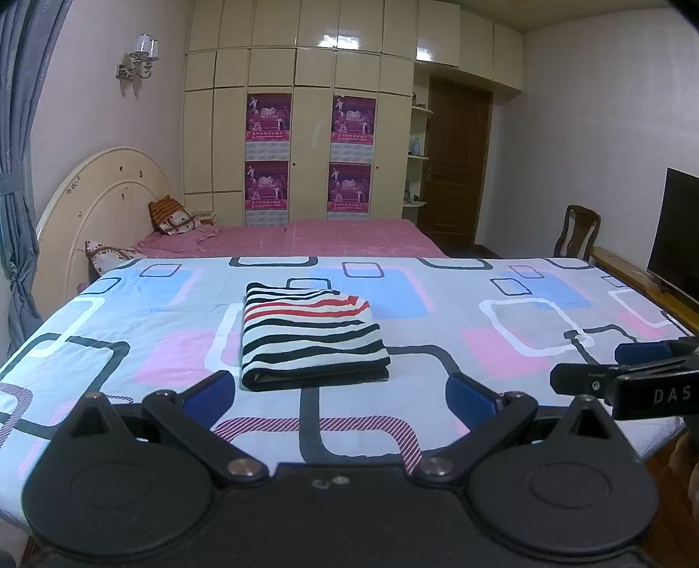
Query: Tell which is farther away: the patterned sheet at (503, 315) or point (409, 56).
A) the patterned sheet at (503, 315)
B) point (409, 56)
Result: B
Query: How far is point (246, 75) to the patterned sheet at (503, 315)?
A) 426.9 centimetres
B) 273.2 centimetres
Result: B
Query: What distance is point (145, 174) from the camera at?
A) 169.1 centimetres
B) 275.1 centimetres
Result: A
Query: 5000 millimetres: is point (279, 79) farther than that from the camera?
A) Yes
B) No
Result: B
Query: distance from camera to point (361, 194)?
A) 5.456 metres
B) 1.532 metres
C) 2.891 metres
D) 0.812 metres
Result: C
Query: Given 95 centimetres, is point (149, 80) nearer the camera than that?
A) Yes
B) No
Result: B
